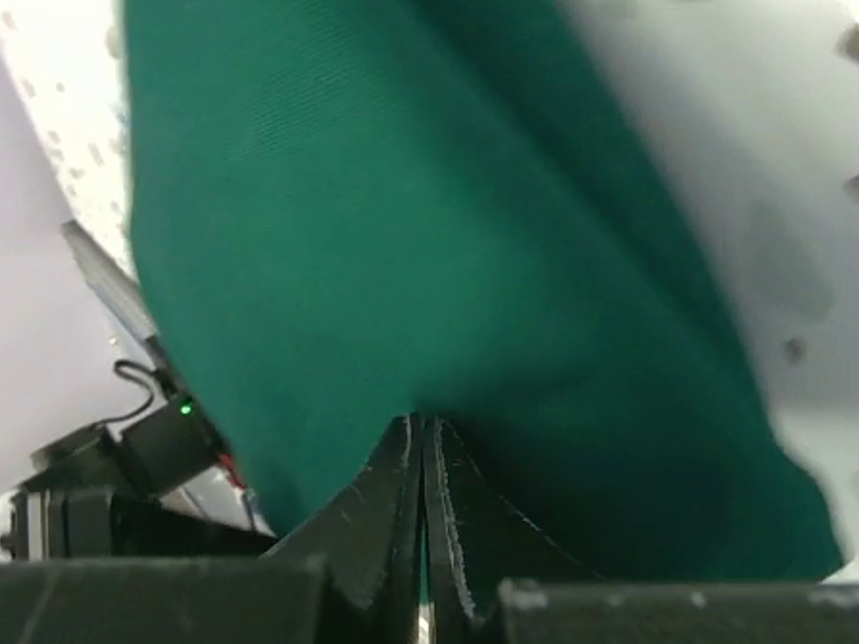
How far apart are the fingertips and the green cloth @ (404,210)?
About 0.044 m
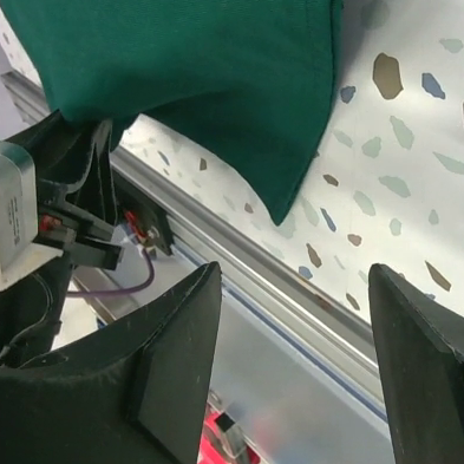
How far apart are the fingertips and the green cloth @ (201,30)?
About 0.114 m
